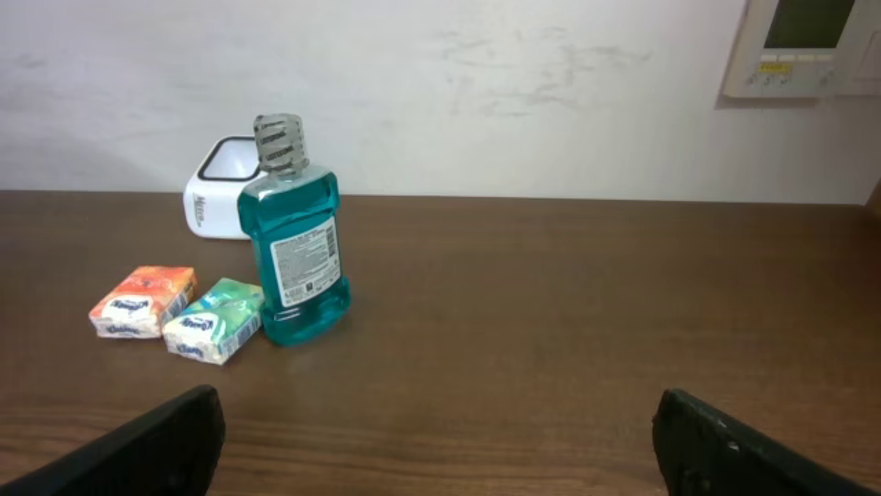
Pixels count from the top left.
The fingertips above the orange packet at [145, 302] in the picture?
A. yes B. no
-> B
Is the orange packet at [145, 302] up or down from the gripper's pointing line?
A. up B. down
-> B
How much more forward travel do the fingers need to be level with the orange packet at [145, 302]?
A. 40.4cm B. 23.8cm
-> B
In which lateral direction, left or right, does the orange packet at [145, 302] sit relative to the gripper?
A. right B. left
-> B
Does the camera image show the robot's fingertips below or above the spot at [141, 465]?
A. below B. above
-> B
